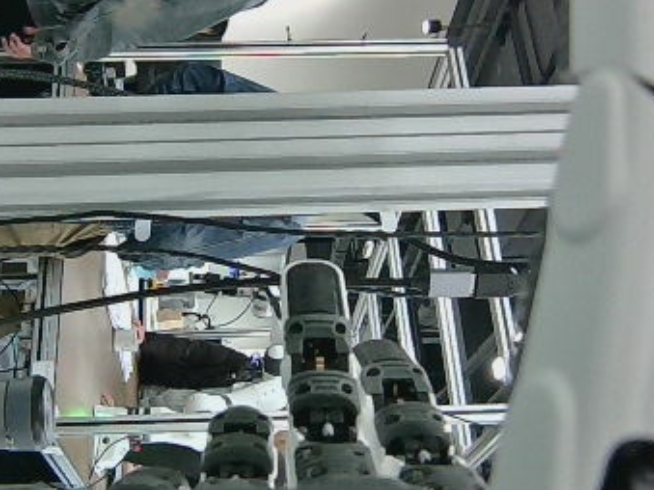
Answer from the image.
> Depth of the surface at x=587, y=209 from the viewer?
7.4 centimeters
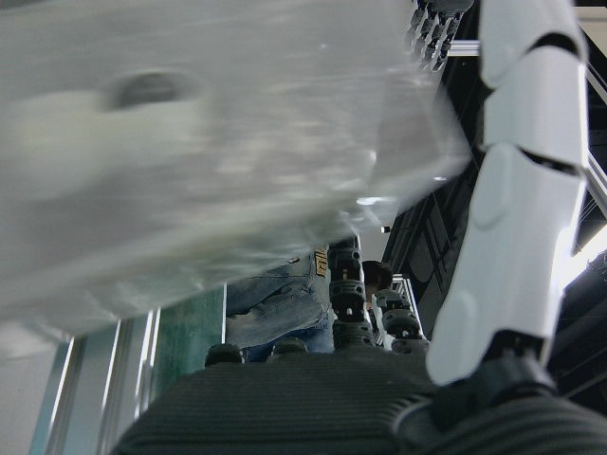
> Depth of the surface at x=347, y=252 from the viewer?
19.9 centimeters
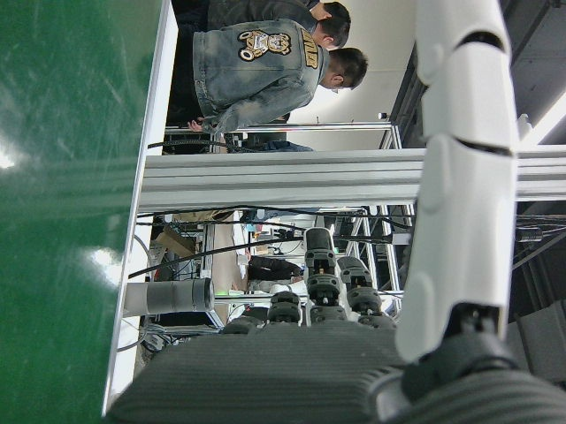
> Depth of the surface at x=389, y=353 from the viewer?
8.6 centimeters
